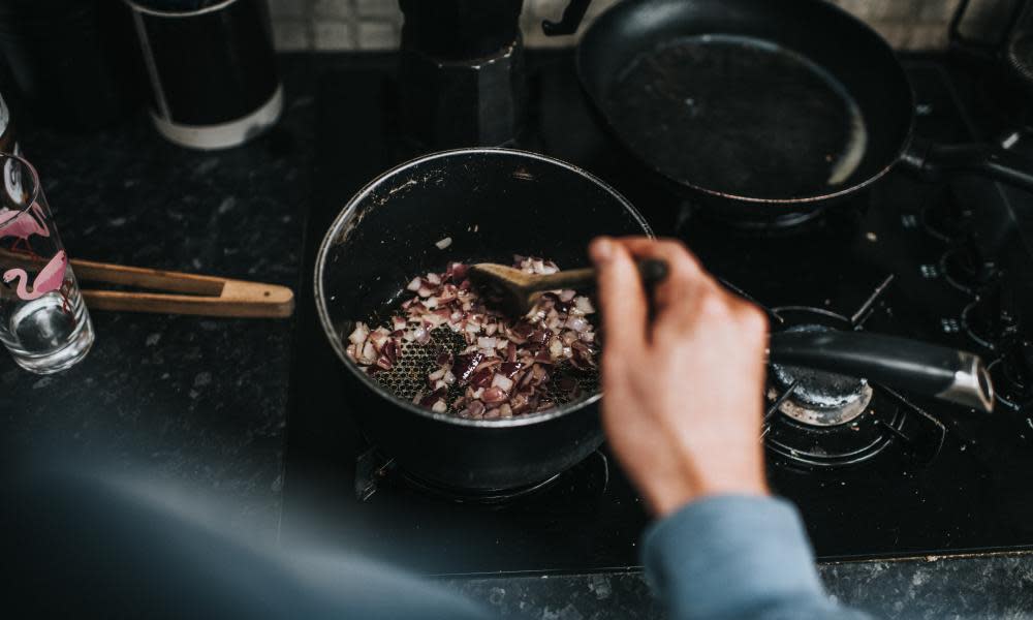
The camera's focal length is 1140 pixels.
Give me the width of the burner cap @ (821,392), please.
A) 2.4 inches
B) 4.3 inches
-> A) 2.4 inches
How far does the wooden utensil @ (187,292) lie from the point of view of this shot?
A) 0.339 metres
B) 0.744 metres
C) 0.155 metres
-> B) 0.744 metres
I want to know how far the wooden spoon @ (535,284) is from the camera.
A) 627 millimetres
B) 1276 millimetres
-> A) 627 millimetres
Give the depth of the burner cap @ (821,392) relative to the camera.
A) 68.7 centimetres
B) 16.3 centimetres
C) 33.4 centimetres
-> A) 68.7 centimetres
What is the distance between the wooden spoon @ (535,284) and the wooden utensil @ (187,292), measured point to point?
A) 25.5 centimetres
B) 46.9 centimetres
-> A) 25.5 centimetres
